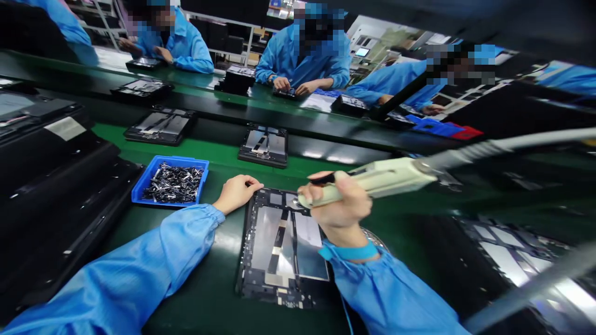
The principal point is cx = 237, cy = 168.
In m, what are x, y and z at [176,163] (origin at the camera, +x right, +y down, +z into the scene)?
(-0.147, -0.015, 0.357)

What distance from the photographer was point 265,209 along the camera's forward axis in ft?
1.03

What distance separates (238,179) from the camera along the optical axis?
0.32 meters

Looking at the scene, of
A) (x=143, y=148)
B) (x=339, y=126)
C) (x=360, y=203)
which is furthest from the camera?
(x=339, y=126)

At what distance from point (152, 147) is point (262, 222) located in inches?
16.00

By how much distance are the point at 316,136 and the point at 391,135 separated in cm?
59.6

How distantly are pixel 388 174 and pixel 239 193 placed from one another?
0.710 feet

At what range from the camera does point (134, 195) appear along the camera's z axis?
273mm

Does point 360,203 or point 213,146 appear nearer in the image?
point 360,203

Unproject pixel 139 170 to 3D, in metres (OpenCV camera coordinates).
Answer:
(-0.193, 0.008, 0.292)

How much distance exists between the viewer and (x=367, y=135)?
0.85 m

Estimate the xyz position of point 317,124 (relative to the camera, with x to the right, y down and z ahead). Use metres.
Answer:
(0.510, -0.361, 0.934)

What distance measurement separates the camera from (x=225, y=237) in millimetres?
285

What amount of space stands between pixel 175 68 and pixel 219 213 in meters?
1.24

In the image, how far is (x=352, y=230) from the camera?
0.18 metres

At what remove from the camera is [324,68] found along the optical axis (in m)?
0.92

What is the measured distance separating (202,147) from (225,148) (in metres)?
0.08

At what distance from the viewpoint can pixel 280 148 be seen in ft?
1.61

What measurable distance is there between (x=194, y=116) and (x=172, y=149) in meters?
0.22

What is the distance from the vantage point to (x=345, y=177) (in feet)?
0.51

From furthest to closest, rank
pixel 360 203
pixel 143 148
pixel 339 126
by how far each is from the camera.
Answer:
pixel 339 126 → pixel 143 148 → pixel 360 203
